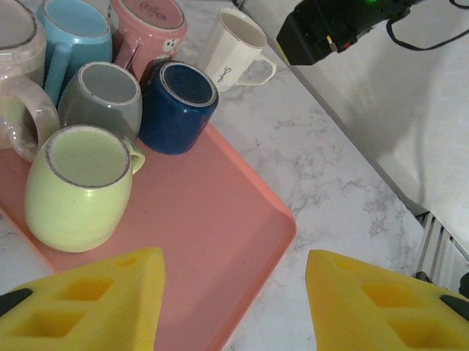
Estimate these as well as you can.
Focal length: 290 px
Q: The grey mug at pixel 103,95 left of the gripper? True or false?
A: True.
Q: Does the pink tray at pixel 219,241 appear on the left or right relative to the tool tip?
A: Left.
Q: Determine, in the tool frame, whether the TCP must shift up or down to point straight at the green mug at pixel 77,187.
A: Down.
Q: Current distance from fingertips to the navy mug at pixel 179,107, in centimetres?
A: 24.7 cm.
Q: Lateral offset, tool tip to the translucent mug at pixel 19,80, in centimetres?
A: Left: 16.7 cm.
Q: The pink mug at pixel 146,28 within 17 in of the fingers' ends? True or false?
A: True.
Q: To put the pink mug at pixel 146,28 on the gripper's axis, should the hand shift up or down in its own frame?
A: Up.
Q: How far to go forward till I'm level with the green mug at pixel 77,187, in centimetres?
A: 9.4 cm.
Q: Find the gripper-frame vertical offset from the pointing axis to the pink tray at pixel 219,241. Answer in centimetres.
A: Down: 17.0 cm.
